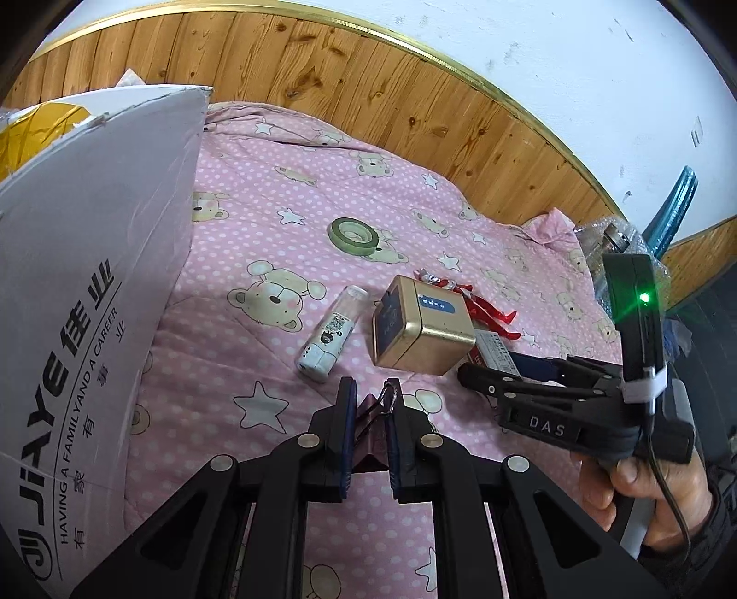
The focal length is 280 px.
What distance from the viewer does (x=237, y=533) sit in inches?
2.04

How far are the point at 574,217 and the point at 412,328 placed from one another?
61.9cm

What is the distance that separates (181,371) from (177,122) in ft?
0.409

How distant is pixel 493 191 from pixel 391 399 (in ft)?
1.622

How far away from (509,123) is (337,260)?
0.400 metres

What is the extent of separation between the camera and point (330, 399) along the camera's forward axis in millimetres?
154

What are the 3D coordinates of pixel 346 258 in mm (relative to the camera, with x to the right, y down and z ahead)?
(-19, -46, 243)

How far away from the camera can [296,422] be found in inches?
5.38

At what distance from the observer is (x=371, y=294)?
0.225 metres

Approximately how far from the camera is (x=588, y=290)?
48.3cm

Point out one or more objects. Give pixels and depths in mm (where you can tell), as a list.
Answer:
- pink blanket [258,194]: 257 mm
- white box [92,258]
- binder clip [376,410]

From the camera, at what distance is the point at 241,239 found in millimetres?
209

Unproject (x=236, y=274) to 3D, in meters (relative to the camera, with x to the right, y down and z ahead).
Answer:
(-0.093, -0.027, 0.185)

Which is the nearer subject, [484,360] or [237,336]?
[237,336]

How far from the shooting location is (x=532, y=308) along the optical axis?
337 mm

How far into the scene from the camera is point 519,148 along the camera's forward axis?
391 mm

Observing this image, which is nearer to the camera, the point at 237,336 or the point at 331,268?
the point at 237,336

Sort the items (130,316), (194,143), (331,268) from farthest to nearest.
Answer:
(331,268)
(194,143)
(130,316)
